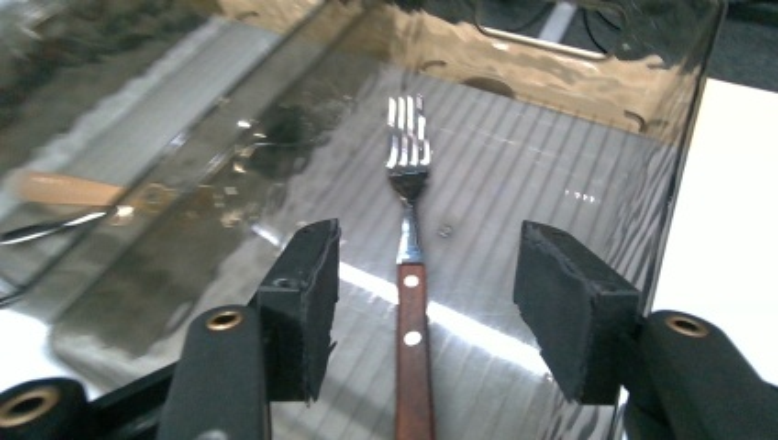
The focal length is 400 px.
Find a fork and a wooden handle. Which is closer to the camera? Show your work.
Fork: at (410, 143), depth ~ 24.6 cm
Wooden handle: at (413, 417), depth ~ 15.9 cm
Depths: 15.9 < 24.6
Answer: wooden handle
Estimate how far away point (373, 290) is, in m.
0.20
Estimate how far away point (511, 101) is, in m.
0.26
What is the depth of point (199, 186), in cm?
16.9
